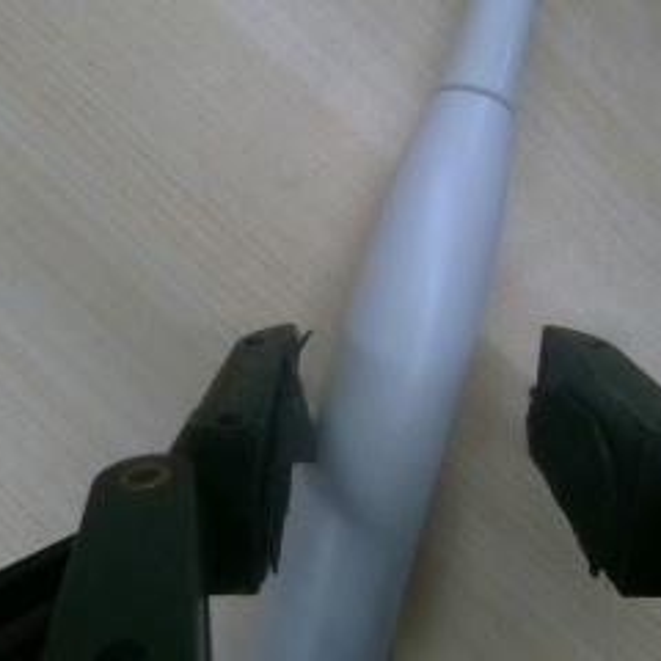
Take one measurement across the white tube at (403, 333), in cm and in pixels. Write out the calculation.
True span ≈ 2.5 cm
Edge pixels: (348, 317), (470, 352)
Span in pixels = √((470 − 348)² + (352 − 317)²) = 127 px
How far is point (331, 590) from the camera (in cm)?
9.9
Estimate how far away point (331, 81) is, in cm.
12.8
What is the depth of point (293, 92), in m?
0.13
